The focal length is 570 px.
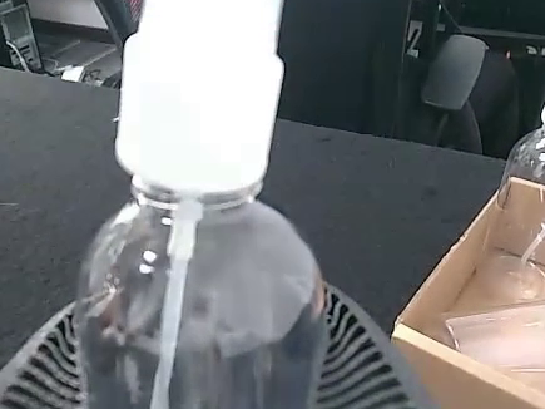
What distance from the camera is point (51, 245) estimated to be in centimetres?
37.9

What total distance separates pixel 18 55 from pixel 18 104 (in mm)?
2367

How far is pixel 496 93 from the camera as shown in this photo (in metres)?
1.069

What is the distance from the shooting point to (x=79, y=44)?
3022 millimetres

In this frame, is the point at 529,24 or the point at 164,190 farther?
the point at 529,24

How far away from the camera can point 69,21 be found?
2956 millimetres

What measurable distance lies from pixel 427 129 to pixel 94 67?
225.7 centimetres

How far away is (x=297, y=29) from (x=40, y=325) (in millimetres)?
541

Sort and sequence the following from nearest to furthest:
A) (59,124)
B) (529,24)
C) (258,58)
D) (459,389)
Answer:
(258,58)
(459,389)
(59,124)
(529,24)

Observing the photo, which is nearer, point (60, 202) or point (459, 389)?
point (459, 389)

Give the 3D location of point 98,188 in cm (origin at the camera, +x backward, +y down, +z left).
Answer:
(-43.2, -1.2, 13.5)

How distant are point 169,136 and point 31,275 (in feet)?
1.008

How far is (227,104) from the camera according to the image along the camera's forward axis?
0.085 m

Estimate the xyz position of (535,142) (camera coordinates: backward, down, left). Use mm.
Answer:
(-290, -31, -129)

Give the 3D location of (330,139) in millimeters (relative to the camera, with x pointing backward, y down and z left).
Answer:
(-483, -54, -48)

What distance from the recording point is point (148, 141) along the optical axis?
8.6 cm

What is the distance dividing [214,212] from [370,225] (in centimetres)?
30.6

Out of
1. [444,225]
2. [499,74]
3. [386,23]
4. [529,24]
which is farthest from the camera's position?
[529,24]

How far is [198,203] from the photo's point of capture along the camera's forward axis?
0.091 metres

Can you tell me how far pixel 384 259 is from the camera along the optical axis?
14.23 inches

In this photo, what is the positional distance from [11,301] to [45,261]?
3.7 centimetres

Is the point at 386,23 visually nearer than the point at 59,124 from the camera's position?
No

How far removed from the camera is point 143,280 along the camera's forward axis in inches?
3.57
